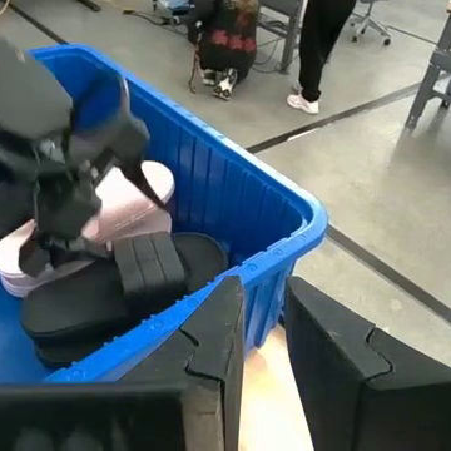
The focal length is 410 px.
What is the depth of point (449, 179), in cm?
253.3
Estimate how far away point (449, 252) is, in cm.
203.9
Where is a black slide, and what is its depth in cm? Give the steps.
Location: (80, 311)
Endpoints: (33, 339), (208, 236)
Apparent span = √((208 − 33)² + (339 − 236)²) = 203 px
Actual span ≈ 21.9 cm
Distance = focal length × actual span ÷ apparent span = 410 × 21.9 ÷ 203 = 44.2 cm
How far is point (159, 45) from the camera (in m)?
3.77
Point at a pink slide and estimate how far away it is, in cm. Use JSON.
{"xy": [130, 217], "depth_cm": 53.9}
